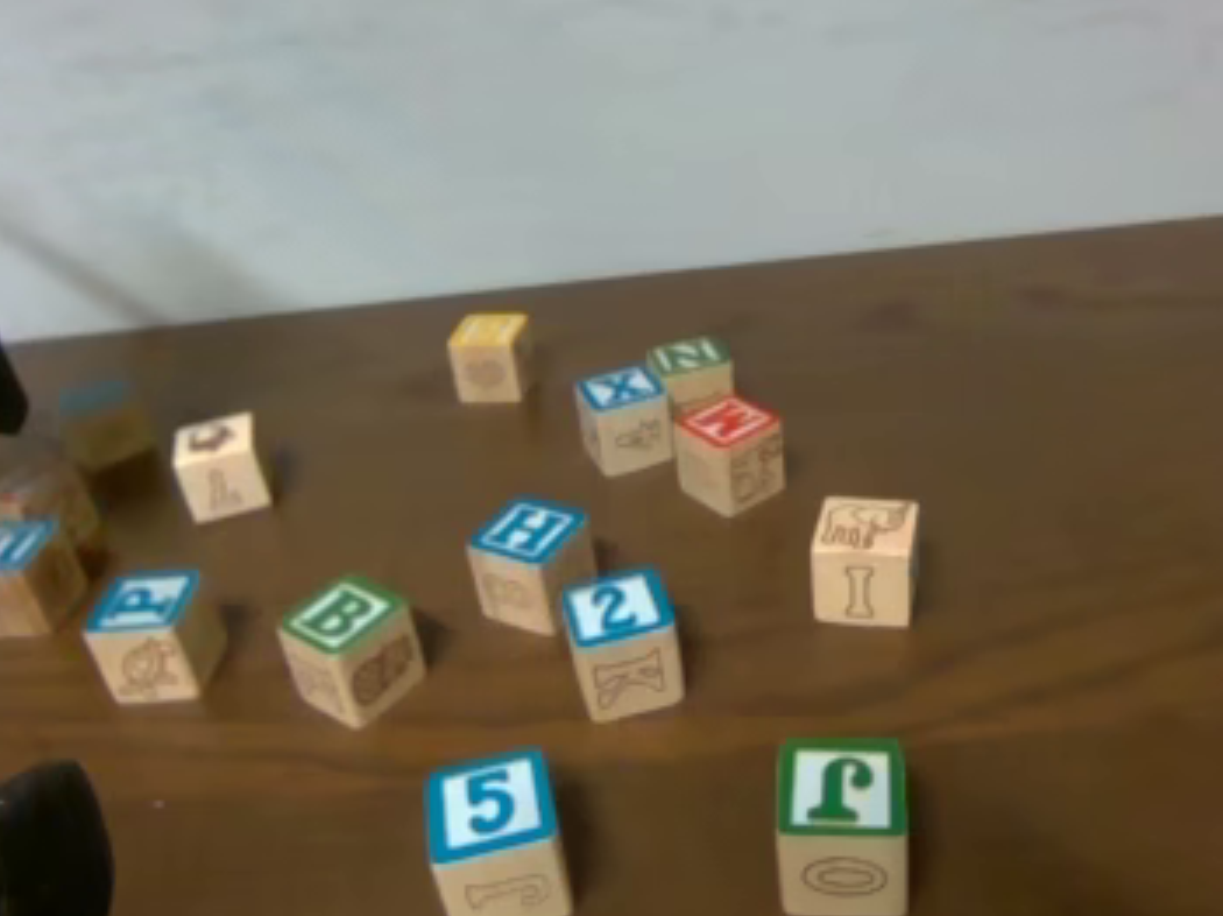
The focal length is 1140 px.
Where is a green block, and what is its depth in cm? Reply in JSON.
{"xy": [840, 777], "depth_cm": 27.2}
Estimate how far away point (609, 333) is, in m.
0.564
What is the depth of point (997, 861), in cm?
28.2
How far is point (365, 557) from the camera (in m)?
0.423
